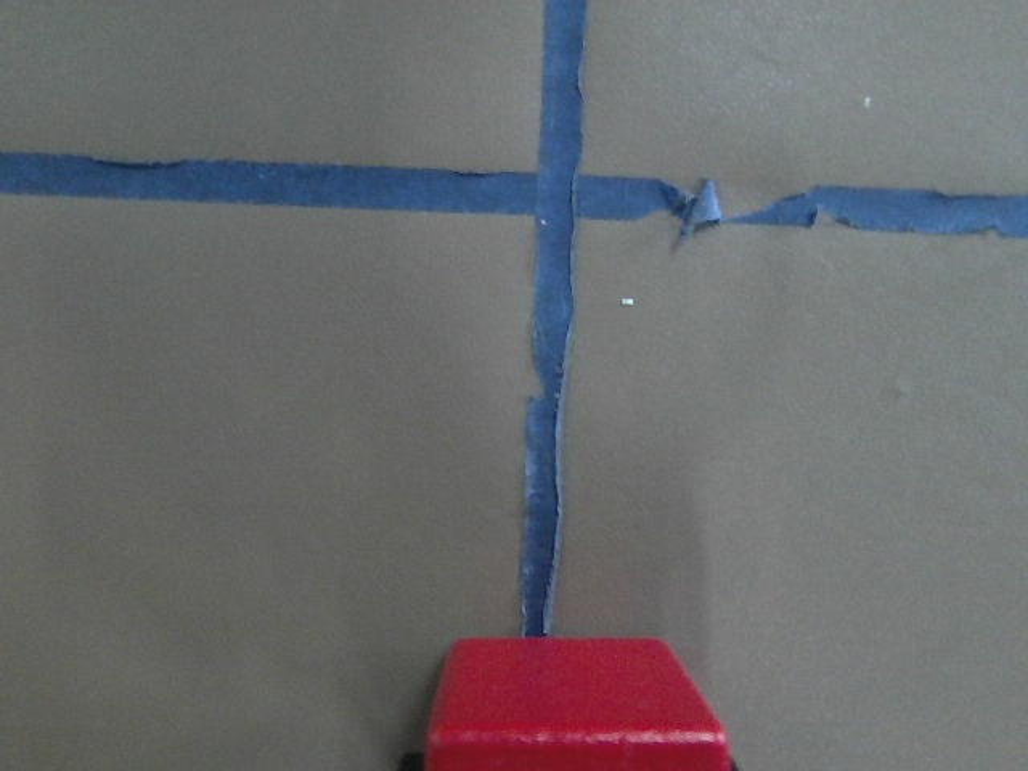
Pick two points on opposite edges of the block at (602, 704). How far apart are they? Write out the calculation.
Physical span ≈ 5.0 cm
Endpoints: (434, 704), (707, 704)
Span in the image = 707 − 434 = 273 px
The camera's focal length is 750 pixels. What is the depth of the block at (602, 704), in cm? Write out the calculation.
Distance from the camera = focal length × physical span / span in the image = 750 × 5.0 / 273 = 13.7 cm
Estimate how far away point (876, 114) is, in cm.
17.6
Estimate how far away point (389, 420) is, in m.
0.176
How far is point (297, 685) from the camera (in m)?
0.175
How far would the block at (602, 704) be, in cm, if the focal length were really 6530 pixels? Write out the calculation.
Distance from the camera = focal length × physical span / span in the image = 6530 × 5.0 / 273 = 119.6 cm
